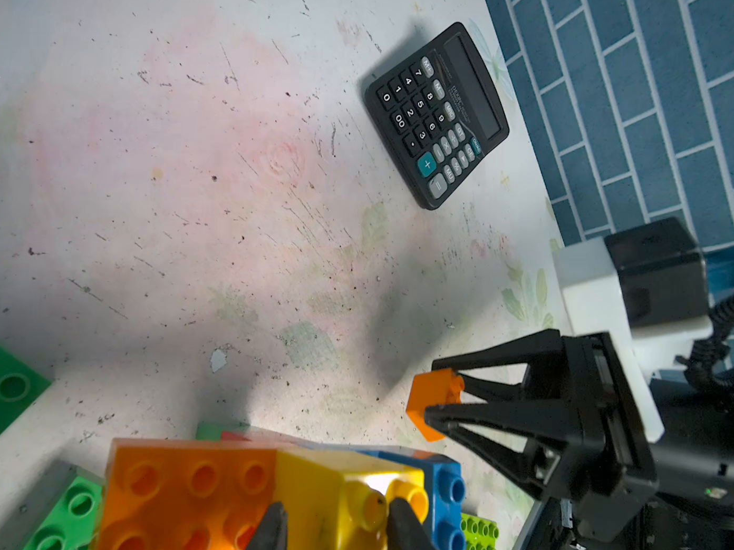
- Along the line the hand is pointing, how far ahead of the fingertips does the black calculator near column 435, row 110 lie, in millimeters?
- The black calculator near column 435, row 110: 317 millimeters.
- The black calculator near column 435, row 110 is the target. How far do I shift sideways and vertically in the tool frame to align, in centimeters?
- It's 9.4 centimeters to the right and 8.9 centimeters up in the gripper's frame.
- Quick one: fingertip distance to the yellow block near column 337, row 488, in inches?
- Approximately 0.5 inches.
